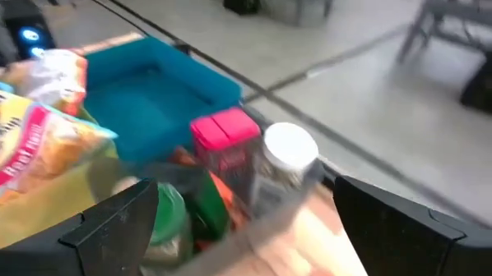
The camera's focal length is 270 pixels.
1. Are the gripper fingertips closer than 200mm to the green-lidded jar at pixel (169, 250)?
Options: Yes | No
Yes
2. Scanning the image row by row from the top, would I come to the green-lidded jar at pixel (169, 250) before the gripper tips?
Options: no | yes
no
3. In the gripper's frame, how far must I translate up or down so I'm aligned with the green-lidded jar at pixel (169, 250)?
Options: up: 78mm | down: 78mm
down: 78mm
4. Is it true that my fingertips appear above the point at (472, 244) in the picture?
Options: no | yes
yes
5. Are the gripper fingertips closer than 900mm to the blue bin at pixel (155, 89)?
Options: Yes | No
Yes
